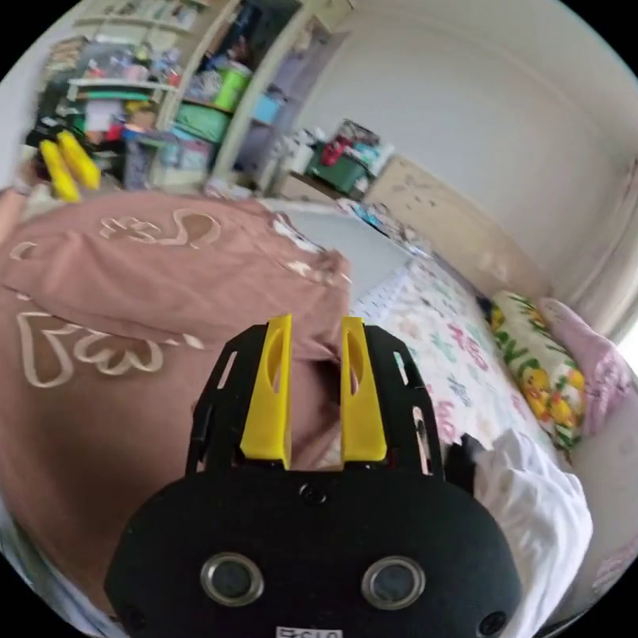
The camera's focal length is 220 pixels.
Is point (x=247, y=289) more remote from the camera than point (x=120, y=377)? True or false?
True.
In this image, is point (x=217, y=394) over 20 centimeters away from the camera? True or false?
False.
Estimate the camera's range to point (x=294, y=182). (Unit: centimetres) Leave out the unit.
175.1
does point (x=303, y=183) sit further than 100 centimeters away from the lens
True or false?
True.
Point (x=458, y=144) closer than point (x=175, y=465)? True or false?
False.
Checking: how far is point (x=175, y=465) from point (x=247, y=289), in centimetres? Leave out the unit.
27.1
